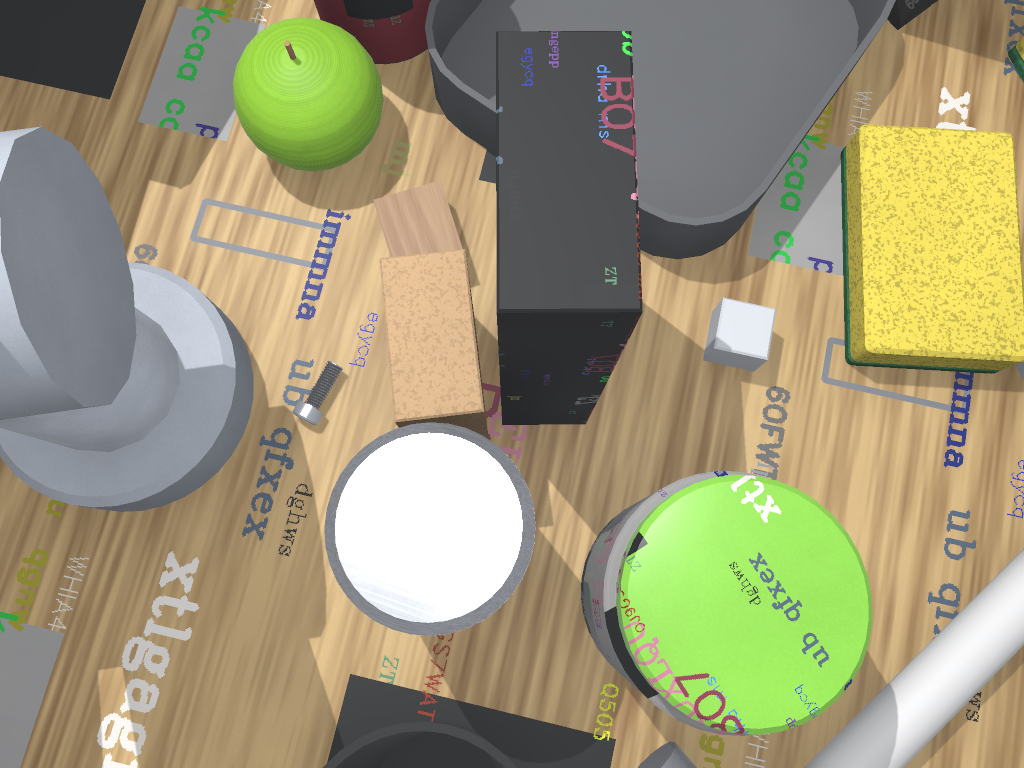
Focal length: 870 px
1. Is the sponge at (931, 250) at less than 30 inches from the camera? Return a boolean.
True
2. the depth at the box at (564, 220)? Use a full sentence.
The z-distance from the camera to the box at (564, 220) is 9.2 inches.
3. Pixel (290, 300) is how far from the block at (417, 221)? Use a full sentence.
The distance from the block at (417, 221) to pixel (290, 300) is 2.8 inches.
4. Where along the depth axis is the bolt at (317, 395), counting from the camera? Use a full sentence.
The bolt at (317, 395) lies at roughly 15.5 inches from the camera.
